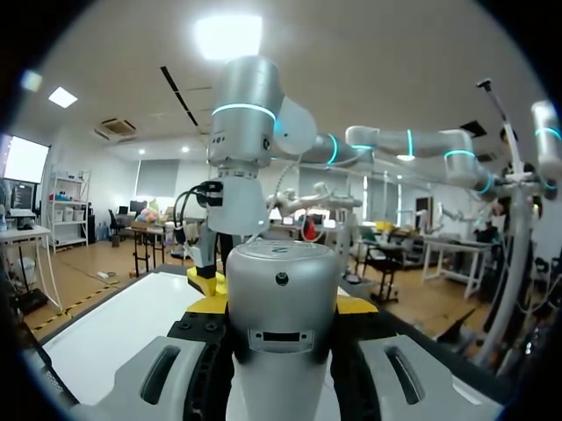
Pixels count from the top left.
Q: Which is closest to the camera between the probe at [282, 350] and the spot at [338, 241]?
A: the probe at [282, 350]
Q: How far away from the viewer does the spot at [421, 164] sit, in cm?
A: 378.3 cm
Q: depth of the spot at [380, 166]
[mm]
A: 4358 mm
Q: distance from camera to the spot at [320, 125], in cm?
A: 303.4 cm
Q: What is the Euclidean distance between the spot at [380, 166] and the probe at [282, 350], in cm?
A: 518.0 cm
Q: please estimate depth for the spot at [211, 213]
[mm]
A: 232 mm
